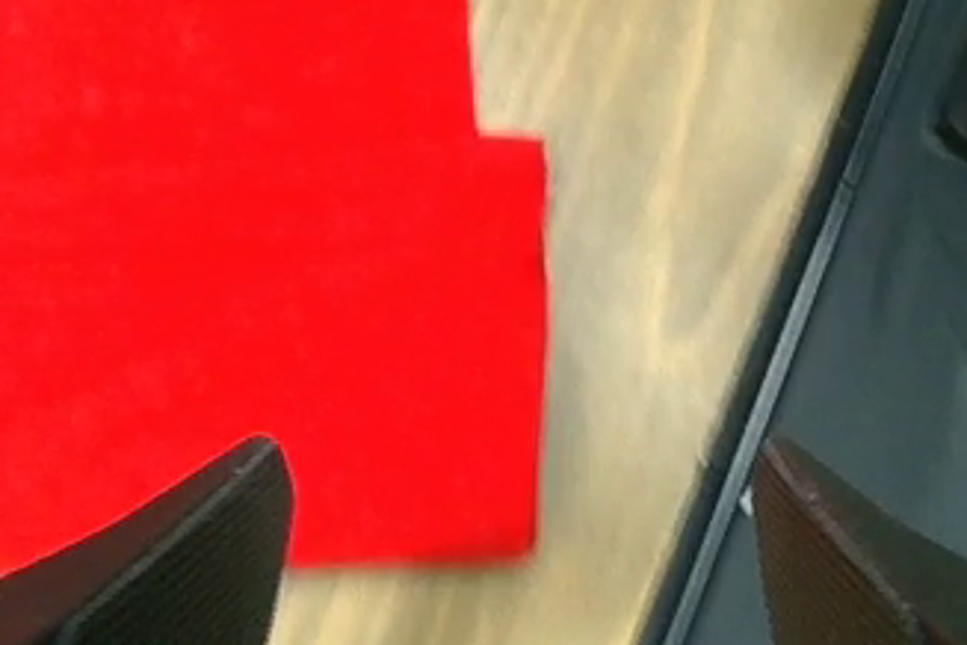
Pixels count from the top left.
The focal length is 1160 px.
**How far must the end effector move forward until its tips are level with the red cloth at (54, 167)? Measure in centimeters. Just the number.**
10.6

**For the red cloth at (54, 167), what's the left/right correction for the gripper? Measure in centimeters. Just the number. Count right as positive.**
-10.4

